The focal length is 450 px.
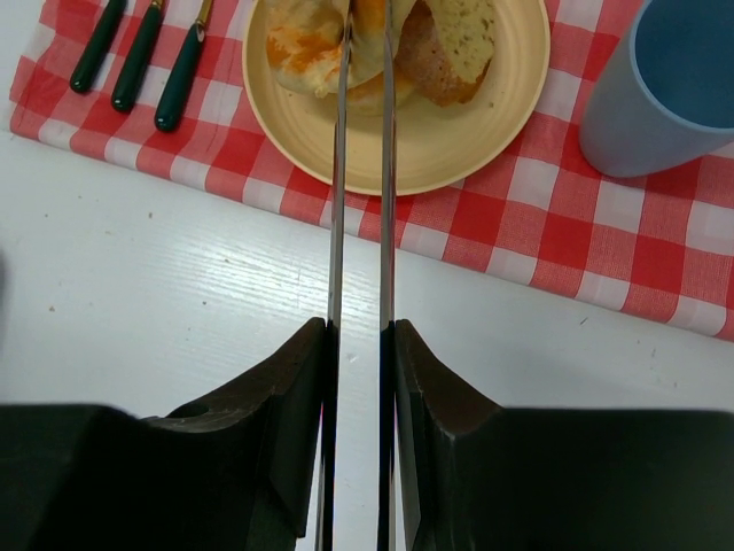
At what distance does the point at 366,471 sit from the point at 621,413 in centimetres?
28.7

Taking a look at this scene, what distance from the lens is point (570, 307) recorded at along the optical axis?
29.1cm

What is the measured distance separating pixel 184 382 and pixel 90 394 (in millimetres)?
71

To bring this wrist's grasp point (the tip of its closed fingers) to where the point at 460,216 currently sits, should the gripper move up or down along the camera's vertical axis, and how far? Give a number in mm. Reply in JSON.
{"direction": "up", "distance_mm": 55}

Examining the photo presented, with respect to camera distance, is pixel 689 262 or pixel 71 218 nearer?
pixel 689 262

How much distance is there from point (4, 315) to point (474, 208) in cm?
35.0

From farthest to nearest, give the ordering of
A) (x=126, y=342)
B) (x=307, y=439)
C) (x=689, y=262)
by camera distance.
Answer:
(x=126, y=342) → (x=689, y=262) → (x=307, y=439)

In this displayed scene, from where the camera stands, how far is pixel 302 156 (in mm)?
292

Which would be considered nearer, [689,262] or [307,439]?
[307,439]

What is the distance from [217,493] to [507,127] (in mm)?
274

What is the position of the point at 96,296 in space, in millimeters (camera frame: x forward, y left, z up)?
(324, 204, -18)

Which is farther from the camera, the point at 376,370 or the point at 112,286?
the point at 112,286

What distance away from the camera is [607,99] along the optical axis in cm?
23.2

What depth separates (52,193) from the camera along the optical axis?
13.23 inches

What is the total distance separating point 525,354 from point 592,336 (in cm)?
4.4

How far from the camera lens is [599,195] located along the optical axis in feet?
0.951

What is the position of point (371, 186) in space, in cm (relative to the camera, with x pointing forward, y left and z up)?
(28.4, 0.4, 5.4)

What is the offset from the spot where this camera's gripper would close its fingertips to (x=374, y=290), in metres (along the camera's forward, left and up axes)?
(0.156, -0.004, 0.006)

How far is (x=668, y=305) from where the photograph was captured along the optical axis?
27.1 cm

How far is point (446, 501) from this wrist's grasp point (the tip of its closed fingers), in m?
0.097

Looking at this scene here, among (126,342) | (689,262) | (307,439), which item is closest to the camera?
(307,439)

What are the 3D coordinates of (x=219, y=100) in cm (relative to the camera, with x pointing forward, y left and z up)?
(32.3, 11.4, 12.4)

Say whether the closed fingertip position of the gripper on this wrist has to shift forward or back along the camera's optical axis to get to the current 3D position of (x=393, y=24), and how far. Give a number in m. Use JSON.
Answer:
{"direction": "forward", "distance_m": 0.069}

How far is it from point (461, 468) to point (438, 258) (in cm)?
25.2

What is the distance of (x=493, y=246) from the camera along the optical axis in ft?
0.935

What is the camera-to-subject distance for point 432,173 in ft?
0.957

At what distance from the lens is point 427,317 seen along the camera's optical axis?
0.299 m
